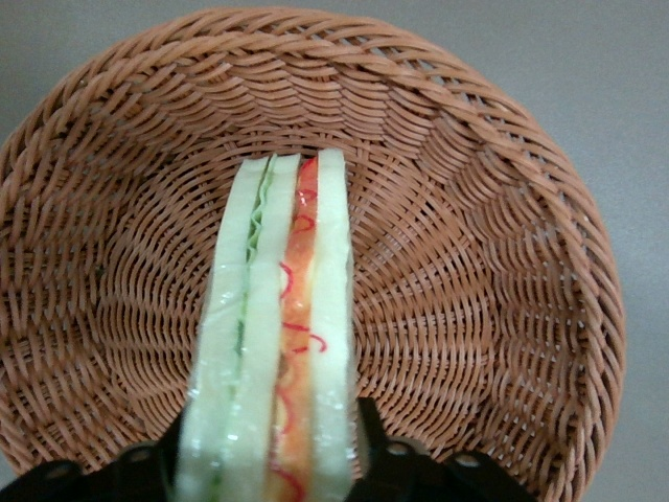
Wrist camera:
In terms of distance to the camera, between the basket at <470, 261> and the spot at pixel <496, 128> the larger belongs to the basket at <470, 261>.
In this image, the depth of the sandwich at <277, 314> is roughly 13.2cm.
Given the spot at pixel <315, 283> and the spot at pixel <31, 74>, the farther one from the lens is the spot at pixel <31, 74>.
